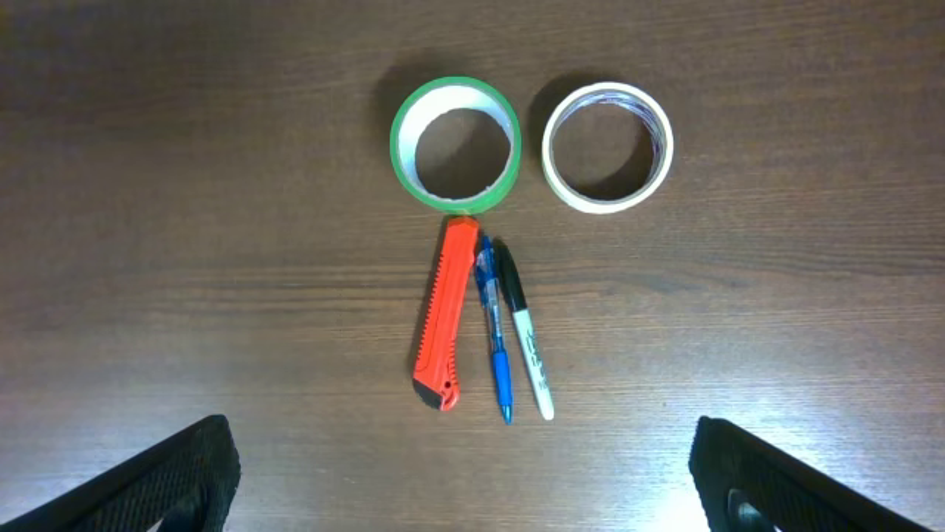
The green roll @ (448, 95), left of the hand or right of it?
(A) right (B) left
Answer:
(B)
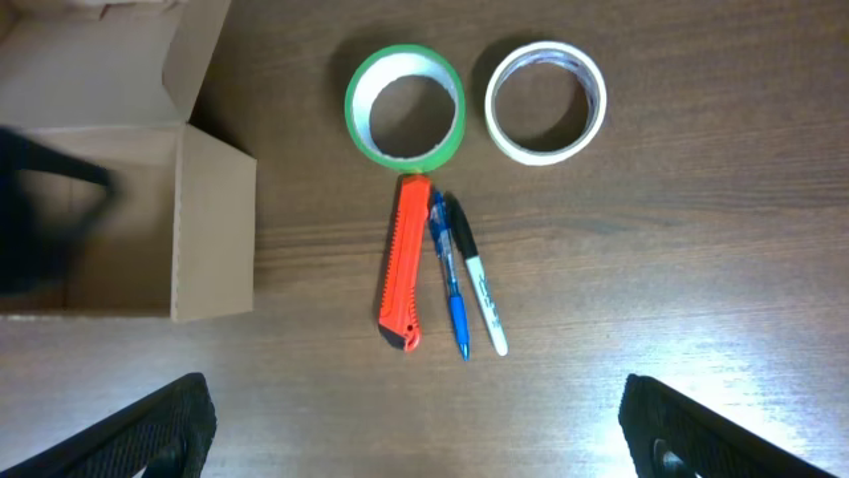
The green roll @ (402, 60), left of the hand or right of it?
(A) left (B) right
Answer:
(A)
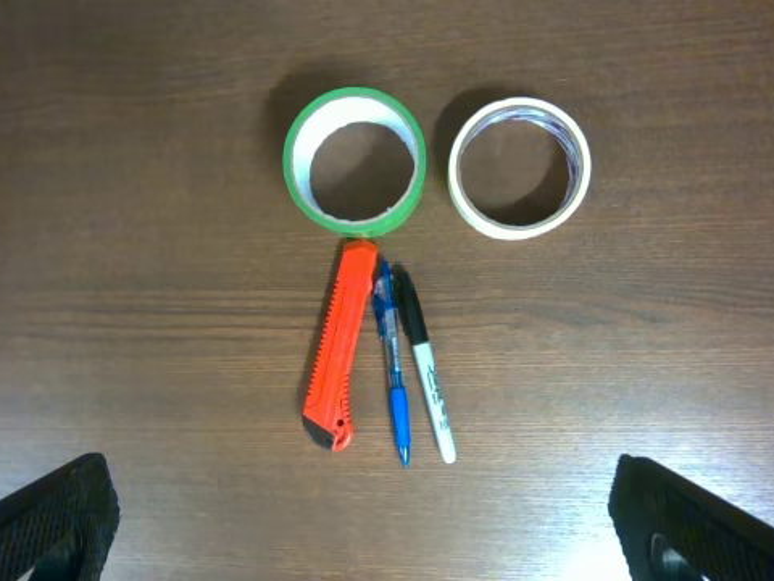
The green roll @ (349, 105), left of the hand or right of it?
(A) right (B) left
Answer:
(B)
